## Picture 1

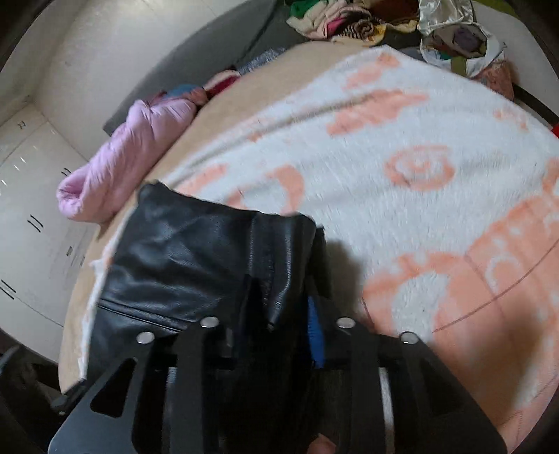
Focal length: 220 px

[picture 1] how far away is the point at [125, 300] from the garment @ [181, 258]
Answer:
Approximately 0.061m.
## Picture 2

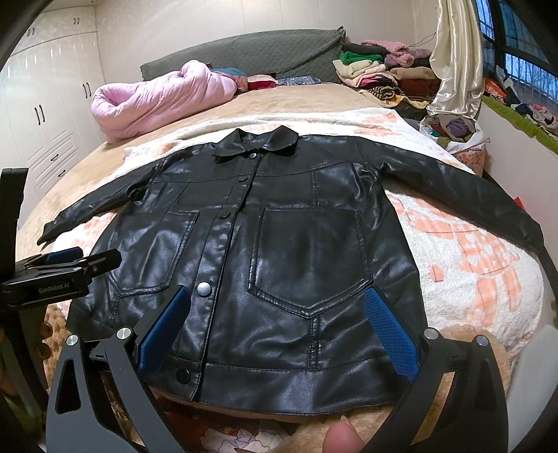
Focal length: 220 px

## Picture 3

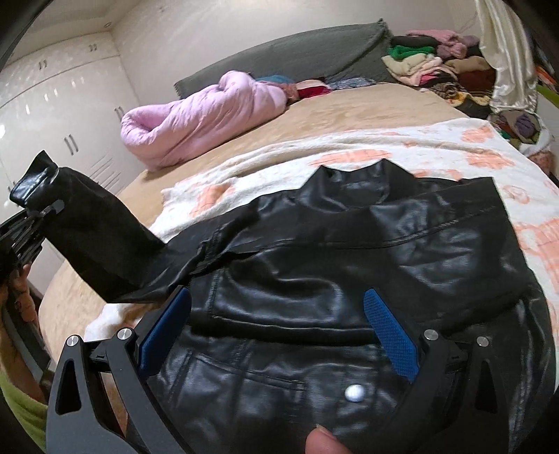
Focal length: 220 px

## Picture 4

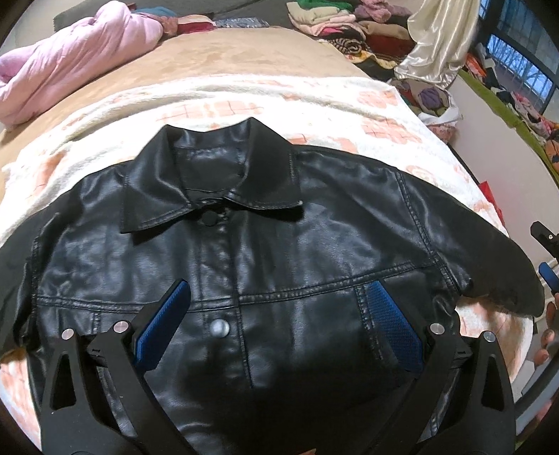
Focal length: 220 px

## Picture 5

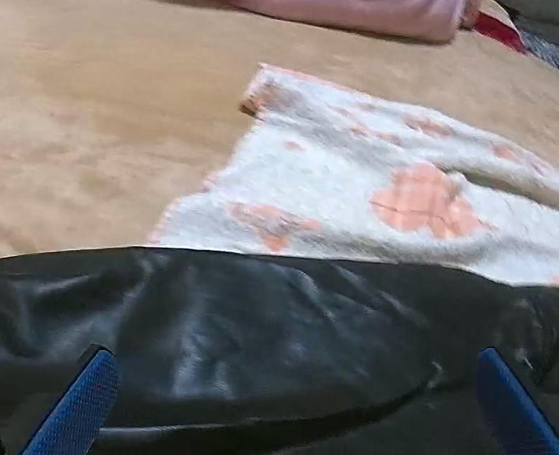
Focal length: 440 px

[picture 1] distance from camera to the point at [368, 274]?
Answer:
Approximately 0.130m.
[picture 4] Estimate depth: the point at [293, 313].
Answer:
Approximately 0.169m.
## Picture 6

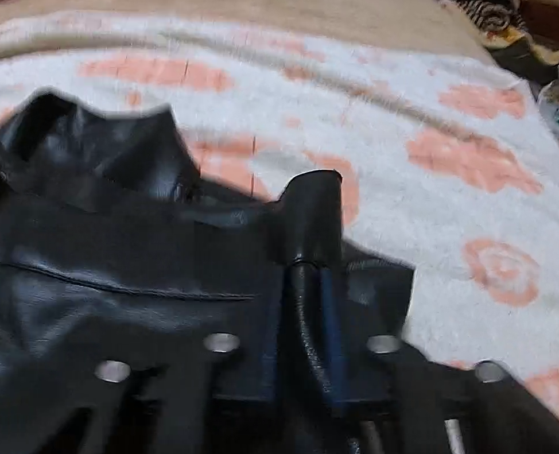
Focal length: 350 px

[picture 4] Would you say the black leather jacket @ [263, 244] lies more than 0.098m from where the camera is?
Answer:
Yes.
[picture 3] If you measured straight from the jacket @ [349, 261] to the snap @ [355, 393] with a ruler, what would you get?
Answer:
Approximately 0.125m.
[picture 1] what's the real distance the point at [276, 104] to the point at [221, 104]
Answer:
Approximately 0.582m.
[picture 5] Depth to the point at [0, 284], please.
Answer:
Approximately 0.218m.
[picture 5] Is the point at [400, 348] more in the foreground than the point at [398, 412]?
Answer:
No.
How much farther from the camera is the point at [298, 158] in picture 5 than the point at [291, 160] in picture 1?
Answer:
0.164m.
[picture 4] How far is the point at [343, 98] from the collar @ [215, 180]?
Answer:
Approximately 0.373m.
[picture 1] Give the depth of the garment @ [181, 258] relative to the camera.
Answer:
Approximately 0.139m.
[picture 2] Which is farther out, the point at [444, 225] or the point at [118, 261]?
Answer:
The point at [444, 225].
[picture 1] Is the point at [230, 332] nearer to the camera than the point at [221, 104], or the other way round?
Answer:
The point at [230, 332].
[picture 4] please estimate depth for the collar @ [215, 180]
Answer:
Approximately 0.218m.
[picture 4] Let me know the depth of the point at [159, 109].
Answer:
Approximately 0.306m.
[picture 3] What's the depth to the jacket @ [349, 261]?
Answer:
Approximately 0.202m.
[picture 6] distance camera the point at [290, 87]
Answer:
Approximately 0.331m.
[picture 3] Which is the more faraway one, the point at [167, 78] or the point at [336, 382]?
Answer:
The point at [167, 78].
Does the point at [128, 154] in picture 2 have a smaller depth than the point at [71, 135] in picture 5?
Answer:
No.
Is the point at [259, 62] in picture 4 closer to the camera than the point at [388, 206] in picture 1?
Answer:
No.
